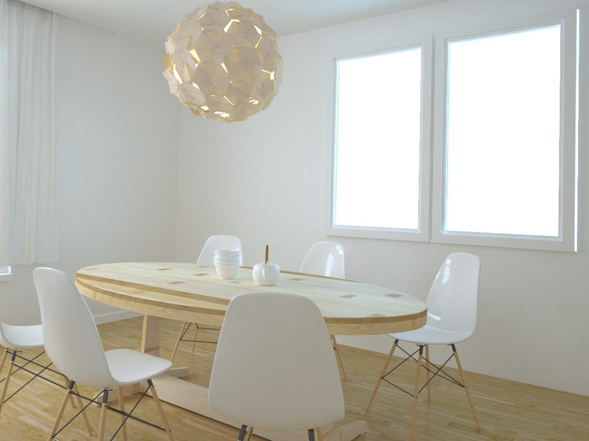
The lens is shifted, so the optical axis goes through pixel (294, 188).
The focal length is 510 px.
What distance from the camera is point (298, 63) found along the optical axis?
4.59 meters

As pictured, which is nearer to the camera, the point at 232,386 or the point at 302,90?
the point at 232,386

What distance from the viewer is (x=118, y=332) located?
4.43m

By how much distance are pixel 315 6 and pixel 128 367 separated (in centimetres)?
296

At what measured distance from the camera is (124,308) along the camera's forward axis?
7.58ft

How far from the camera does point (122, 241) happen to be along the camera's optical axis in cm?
490

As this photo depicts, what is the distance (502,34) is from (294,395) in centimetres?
302

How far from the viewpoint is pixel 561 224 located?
3.28 metres

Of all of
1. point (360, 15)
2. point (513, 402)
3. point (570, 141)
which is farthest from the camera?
point (360, 15)

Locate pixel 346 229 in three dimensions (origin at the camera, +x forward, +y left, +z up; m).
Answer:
(4.18, -0.43, -0.34)

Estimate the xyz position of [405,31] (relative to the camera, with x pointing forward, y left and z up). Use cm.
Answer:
(400, -87, 123)

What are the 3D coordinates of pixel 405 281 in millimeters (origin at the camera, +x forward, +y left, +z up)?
(3923, -853, -715)

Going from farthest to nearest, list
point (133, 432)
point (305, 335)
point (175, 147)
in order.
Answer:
1. point (175, 147)
2. point (133, 432)
3. point (305, 335)

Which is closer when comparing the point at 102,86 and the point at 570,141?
the point at 570,141

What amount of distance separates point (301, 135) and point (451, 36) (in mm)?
1498

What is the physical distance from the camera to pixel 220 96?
2535mm

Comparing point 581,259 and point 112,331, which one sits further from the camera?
point 112,331

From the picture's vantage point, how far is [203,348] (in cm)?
400

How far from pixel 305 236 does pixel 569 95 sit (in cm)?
230

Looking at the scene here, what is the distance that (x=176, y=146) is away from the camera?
545 centimetres

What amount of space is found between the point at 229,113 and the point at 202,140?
2.69 metres

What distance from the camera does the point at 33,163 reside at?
4119mm

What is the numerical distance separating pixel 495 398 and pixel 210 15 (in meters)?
2.76
